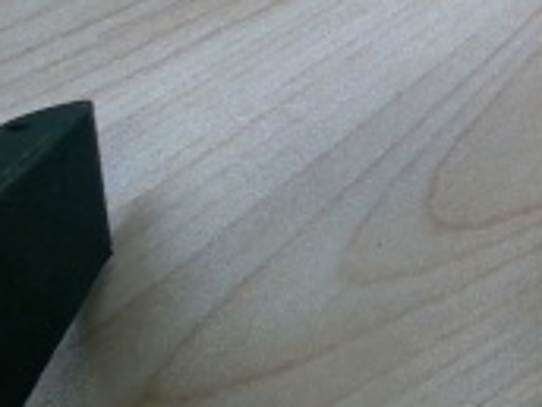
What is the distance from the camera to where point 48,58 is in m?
0.136

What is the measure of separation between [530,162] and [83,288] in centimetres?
8.0

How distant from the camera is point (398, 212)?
0.121 meters

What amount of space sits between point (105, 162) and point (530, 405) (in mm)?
84

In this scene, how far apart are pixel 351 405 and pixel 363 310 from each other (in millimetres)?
15

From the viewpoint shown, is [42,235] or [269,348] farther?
[269,348]

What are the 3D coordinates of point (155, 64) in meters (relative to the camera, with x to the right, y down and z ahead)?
(-0.022, -0.027, 0.135)

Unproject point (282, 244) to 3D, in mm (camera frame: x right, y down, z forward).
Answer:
(2, 7, 121)

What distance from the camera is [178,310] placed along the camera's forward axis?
0.388ft

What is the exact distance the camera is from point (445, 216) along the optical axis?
0.121 meters

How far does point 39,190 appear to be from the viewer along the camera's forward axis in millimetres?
85

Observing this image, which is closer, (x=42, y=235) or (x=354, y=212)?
(x=42, y=235)

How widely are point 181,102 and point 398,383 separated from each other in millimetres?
64

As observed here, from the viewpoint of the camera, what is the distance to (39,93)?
0.439 feet

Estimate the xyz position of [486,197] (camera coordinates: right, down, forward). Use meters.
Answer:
(0.039, -0.001, 0.121)

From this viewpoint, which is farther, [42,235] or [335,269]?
[335,269]

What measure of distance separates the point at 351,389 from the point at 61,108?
6.2 centimetres

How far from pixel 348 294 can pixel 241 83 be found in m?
0.046

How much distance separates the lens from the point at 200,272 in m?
0.120

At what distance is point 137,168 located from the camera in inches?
5.02

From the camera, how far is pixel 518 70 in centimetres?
12.9
